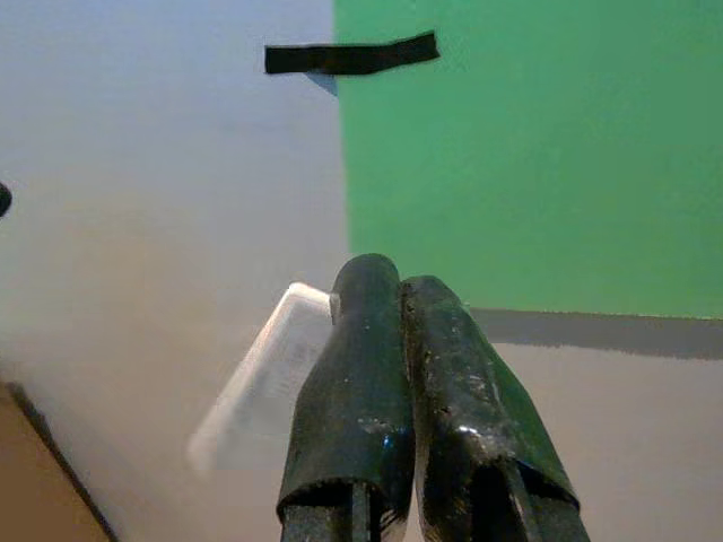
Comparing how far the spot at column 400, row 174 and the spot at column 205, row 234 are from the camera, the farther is the spot at column 205, row 234.
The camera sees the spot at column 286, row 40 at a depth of 11.3 inches.
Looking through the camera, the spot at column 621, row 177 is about 11.3 inches away.
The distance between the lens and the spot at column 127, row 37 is 12.1 inches.
